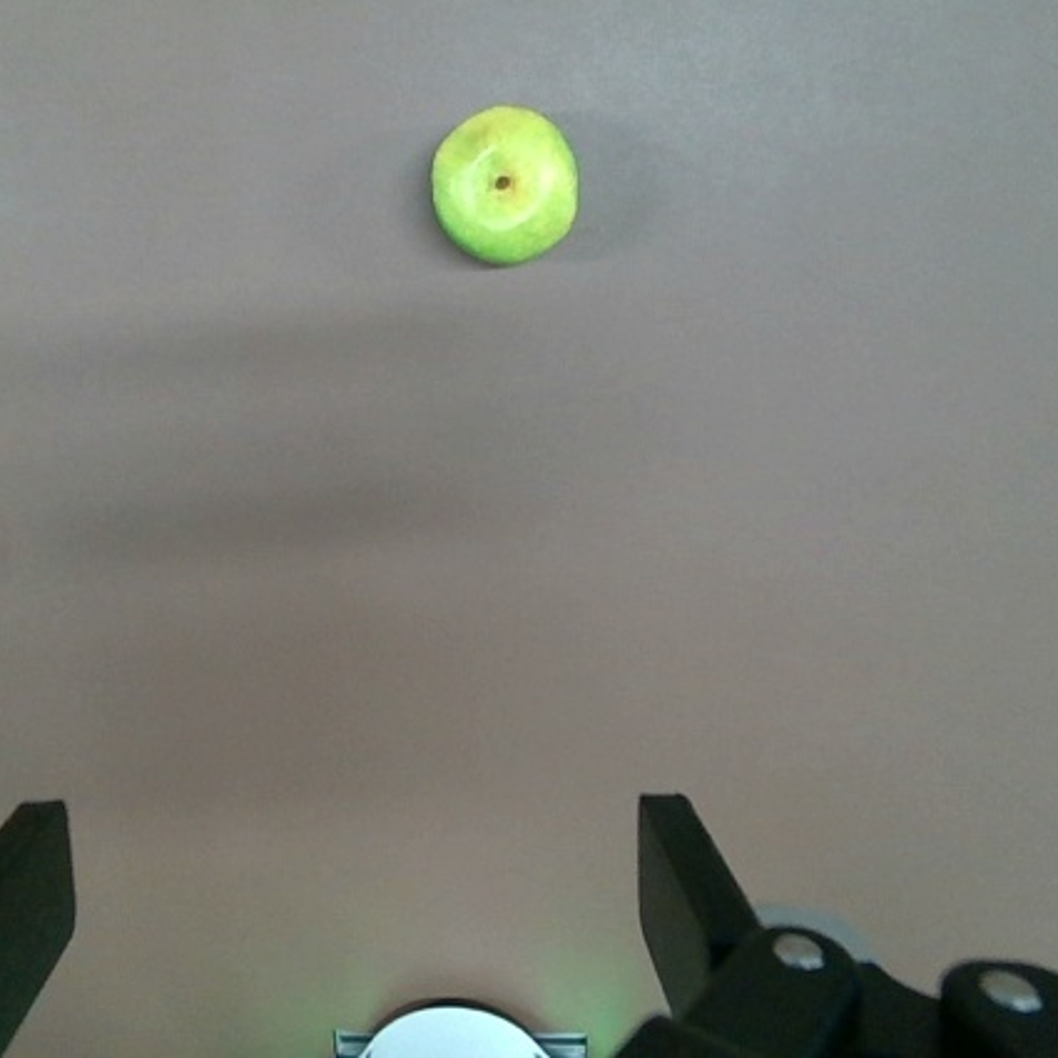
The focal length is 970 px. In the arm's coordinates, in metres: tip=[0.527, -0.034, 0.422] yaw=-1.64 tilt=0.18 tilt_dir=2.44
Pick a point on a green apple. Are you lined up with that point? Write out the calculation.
Green apple: pixel (504, 175)
Going straight down, the gripper lands at: (469, 379)
Error right in the image ~ 0.019 m
Error up in the image ~ 0.115 m
Image right, in the arm's axes = (cos(yaw), sin(yaw)) = (cos(-1.64), sin(-1.64)) = (-0.069, -0.998)
Image up, in the arm's axes = (-sin(yaw), cos(yaw)) = (0.998, -0.069)
Move = error right * image right + error up * image up = 0.019 * (-0.069, -0.998) + 0.115 * (0.998, -0.069) = (0.113, -0.027) m
New position = tip + move = (0.527, -0.034) + (0.113, -0.027) = (0.640, -0.061) m
Length of the move = sqrt(0.113**2 + (-0.027)**2) = 0.116 m
Lined up (within 0.02 m)? 0.116 >= 0.02, so no
